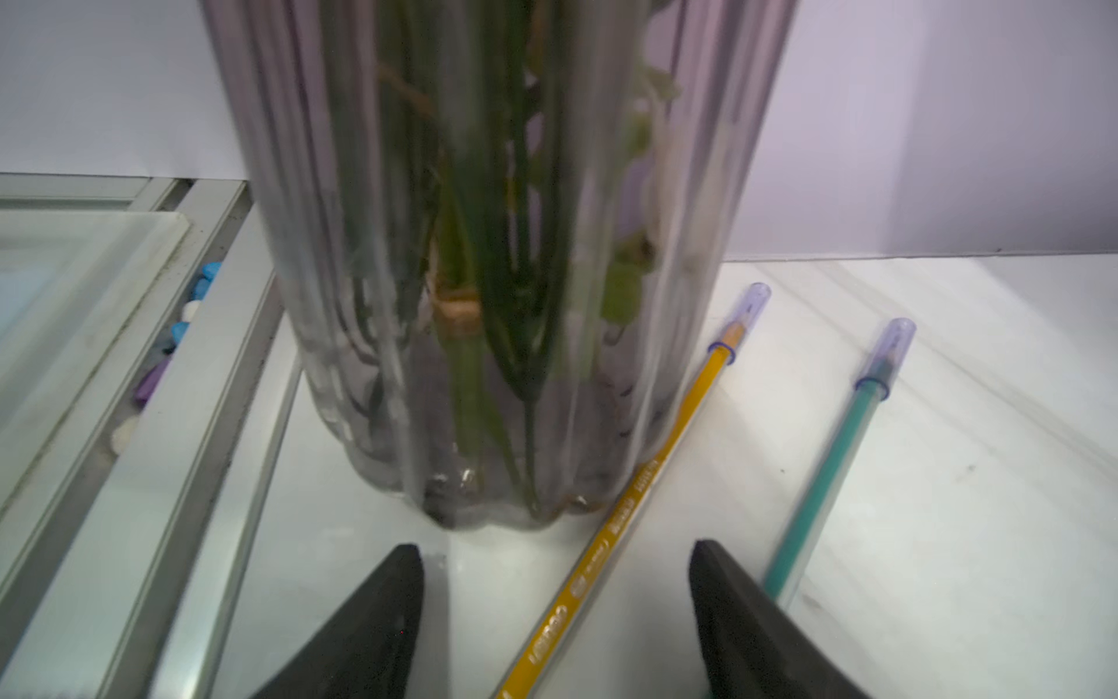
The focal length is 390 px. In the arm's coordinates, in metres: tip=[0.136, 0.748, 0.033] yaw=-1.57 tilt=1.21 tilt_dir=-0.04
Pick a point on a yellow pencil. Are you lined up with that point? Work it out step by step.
Yellow pencil: at (572, 595)
Going straight down, the gripper lands at: (549, 575)
Error right in the image ≈ 0.006 m
Error up in the image ≈ -0.004 m
Image right, in the arm's axes = (cos(yaw), sin(yaw)) = (cos(-1.57), sin(-1.57)) = (0.001, -1.000)
Image up, in the arm's axes = (-sin(yaw), cos(yaw)) = (1.000, 0.001)
Move = error right · image right + error up · image up = 0.006 · (0.001, -1.000) + (-0.004) · (1.000, 0.001) = (-0.004, -0.006) m
Goal = tip + move = (0.136, 0.748) + (-0.004, -0.006) = (0.132, 0.742) m
Length of the move = √((-0.004)² + (-0.006)²) = 0.007 m
Lined up (within 0.02 m)? 0.007 < 0.02, so yes
